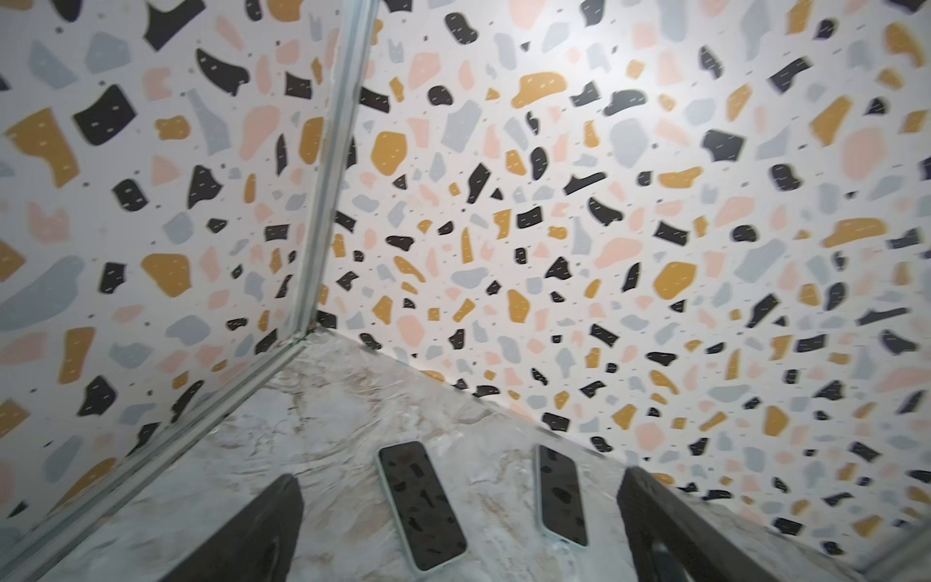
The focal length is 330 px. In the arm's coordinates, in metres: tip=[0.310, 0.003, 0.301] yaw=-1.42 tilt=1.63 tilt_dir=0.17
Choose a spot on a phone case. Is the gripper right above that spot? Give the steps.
Phone case: pixel (383, 477)
Where the gripper would land: below the picture
Error right in the picture ≈ 0.009 m
Error up in the picture ≈ 0.232 m
Picture right, in the arm's axes = (cos(yaw), sin(yaw)) = (cos(-1.42), sin(-1.42)) = (0.150, -0.989)
Picture up, in the arm's axes = (-sin(yaw), cos(yaw)) = (0.989, 0.150)
Move = error right × picture right + error up × picture up = 0.009 × (0.150, -0.989) + 0.232 × (0.989, 0.150) = (0.231, 0.026) m
Goal = tip + move = (0.310, 0.003) + (0.231, 0.026) = (0.541, 0.029) m
Distance to move = √(0.231² + 0.026²) = 0.232 m
Lined up (within 0.02 m)? 0.232 ≥ 0.02, so no
